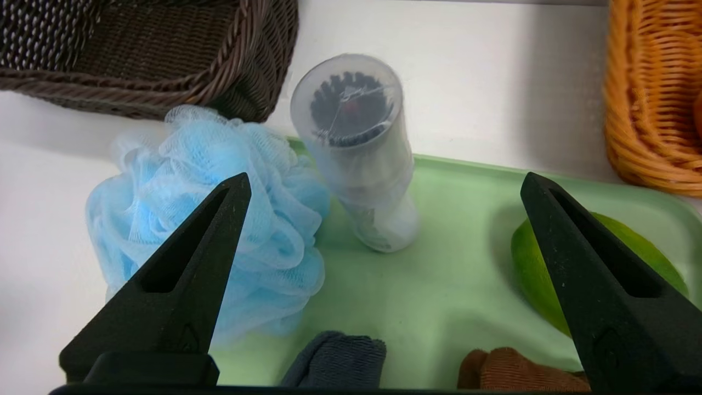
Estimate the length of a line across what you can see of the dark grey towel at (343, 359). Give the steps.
Actual size: about 4.9 cm
Edges: (295, 358), (383, 361)
Apparent size = sqrt((383 - 295)^2 + (361 - 358)^2) = 88 px
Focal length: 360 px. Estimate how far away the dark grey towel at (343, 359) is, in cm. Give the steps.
Depth = focal length * actual size / apparent size = 360 * 4.9 / 88 = 20.0 cm
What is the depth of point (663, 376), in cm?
6.4
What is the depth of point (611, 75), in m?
0.177
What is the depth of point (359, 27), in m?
0.333
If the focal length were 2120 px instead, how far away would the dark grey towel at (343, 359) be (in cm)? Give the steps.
Depth = focal length * actual size / apparent size = 2120 * 4.9 / 88 = 118.0 cm
